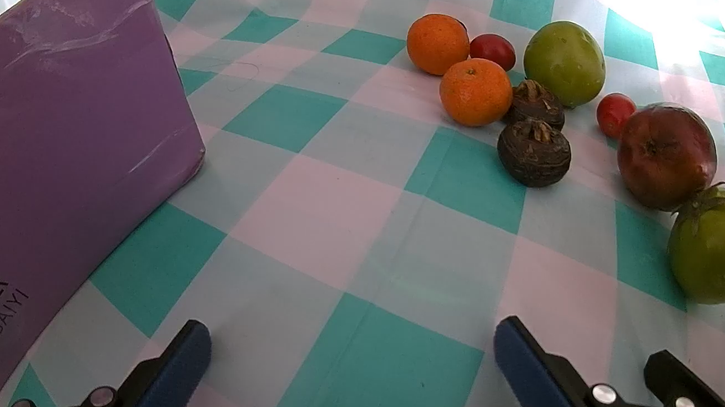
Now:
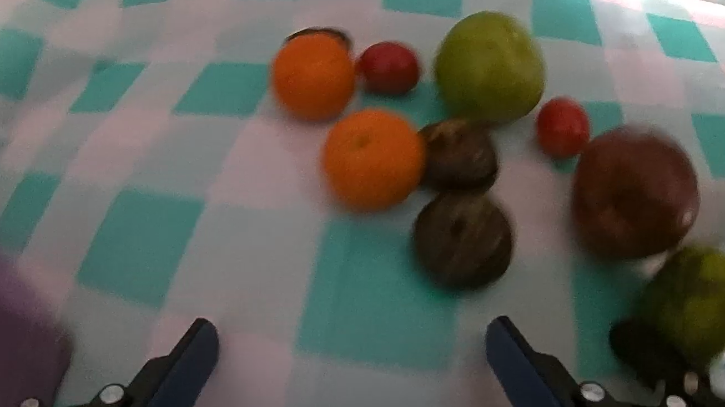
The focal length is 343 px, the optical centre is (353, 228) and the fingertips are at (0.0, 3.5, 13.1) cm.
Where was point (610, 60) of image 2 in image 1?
[662, 80]
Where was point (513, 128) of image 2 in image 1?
[579, 110]
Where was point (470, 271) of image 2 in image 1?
[538, 163]
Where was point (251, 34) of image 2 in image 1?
[388, 16]
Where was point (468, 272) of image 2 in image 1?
[537, 163]
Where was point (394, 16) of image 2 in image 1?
[498, 23]
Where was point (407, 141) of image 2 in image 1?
[502, 76]
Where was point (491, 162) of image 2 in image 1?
[559, 116]
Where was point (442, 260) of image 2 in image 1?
[519, 151]
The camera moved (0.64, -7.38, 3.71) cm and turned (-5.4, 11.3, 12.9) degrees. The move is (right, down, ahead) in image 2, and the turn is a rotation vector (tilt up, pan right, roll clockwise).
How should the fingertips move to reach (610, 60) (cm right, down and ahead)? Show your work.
Same point in image 1: (662, 80)
Lens distortion: too large to triangulate
Depth by eye ≈ 16.0 cm
Right of the camera ≈ 17.3 cm
Down from the camera ≈ -11.3 cm
Offset = (right, down, depth) - fingertips = (17.3, -11.3, 16.0) - (0.0, 3.5, 13.1) = (17.3, -14.8, 2.9) cm
Between the fingers? no
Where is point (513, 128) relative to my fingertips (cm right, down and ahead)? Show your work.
Same point in image 1: (579, 110)
Lens distortion: too large to triangulate
Depth by eye ≈ 17.1 cm
Right of the camera ≈ 9.0 cm
Down from the camera ≈ -5.6 cm
Offset = (right, down, depth) - fingertips = (9.0, -5.6, 17.1) - (0.0, 3.5, 13.1) = (9.0, -9.1, 4.0) cm
Between the fingers? no
